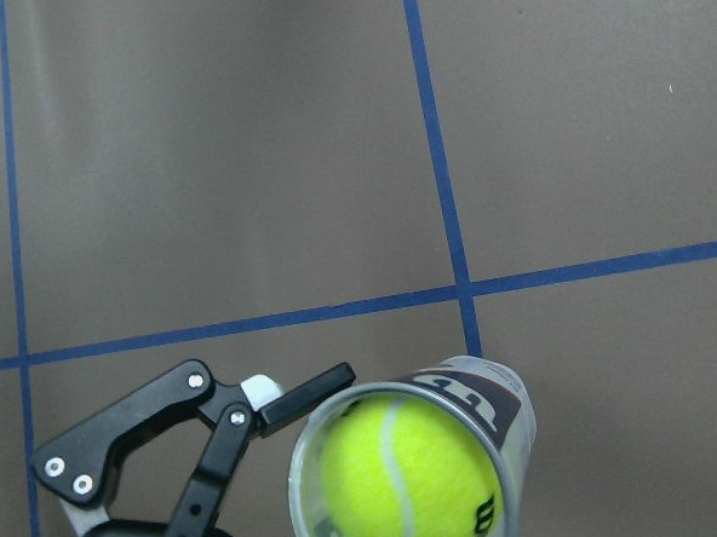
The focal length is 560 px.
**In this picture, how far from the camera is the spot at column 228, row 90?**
17.9 inches

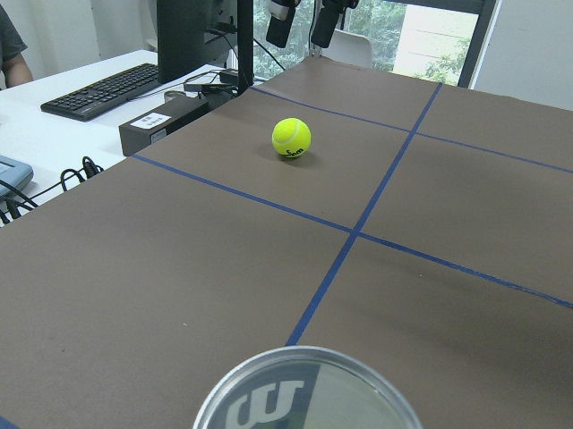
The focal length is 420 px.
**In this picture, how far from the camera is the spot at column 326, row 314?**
17.8 inches

